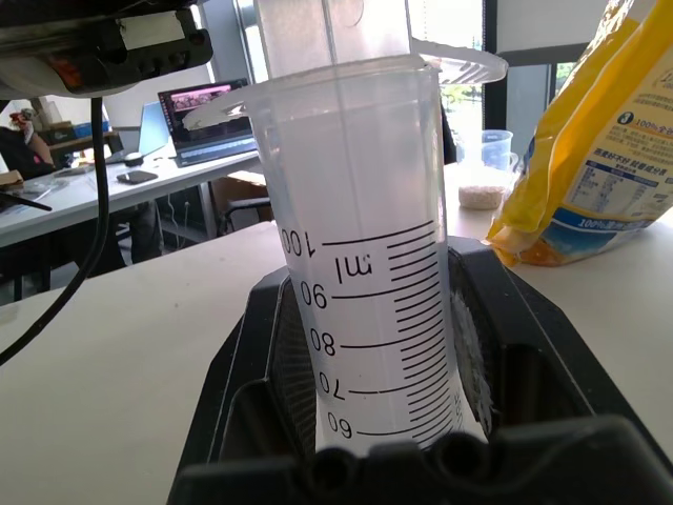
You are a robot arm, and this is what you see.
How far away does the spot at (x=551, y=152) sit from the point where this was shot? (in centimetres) about 30.8 cm
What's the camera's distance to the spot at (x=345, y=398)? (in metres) about 0.084 m
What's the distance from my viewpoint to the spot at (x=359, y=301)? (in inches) about 2.9 in
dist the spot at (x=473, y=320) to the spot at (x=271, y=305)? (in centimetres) about 3.6 cm
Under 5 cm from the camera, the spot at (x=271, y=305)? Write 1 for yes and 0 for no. 0
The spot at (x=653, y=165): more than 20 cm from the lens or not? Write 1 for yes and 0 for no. 1
